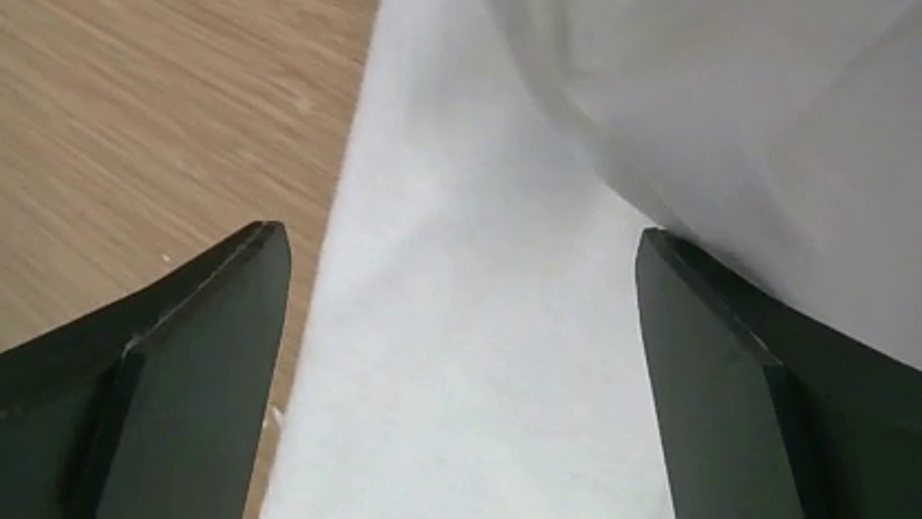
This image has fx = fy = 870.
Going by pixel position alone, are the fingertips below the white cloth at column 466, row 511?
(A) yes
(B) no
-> B
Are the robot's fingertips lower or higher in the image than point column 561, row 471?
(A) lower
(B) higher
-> B
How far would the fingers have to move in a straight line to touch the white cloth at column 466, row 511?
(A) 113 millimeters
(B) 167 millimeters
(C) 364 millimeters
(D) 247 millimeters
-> A
